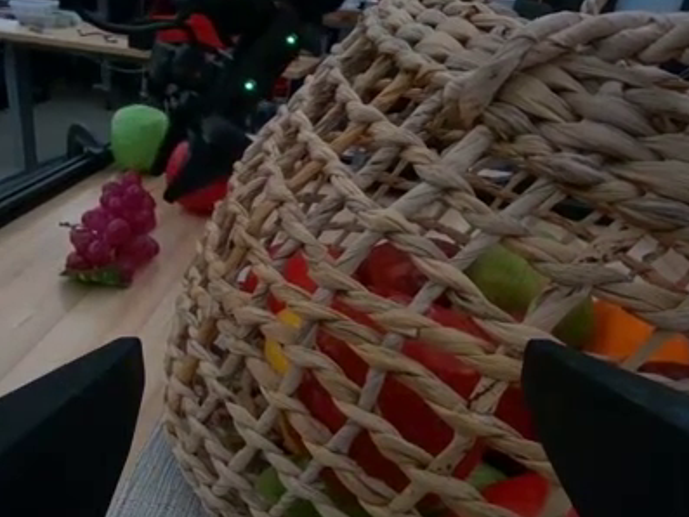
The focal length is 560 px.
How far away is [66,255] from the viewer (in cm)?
45.6

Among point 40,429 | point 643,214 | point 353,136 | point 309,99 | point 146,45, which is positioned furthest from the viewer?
point 146,45

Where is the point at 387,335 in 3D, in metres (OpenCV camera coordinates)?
(0.011, 0.020, 0.148)

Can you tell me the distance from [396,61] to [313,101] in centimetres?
3.4

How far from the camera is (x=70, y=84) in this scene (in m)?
3.893

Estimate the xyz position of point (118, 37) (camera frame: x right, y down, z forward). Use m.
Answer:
(-0.907, -0.889, 2.190)

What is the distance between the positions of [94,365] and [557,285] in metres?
0.103

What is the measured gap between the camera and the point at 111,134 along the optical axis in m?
0.644

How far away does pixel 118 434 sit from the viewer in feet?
0.297

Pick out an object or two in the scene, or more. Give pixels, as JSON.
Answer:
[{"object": "basket", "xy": [516, 266]}]

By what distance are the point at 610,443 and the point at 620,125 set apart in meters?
0.081

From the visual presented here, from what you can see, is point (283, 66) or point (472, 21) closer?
point (472, 21)

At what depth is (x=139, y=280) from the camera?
436 millimetres

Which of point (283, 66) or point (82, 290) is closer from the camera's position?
point (82, 290)

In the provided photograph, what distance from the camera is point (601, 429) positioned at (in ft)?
0.288

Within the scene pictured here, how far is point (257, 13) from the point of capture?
0.493 metres

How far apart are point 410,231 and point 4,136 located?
3946mm

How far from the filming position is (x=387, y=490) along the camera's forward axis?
15.6 centimetres
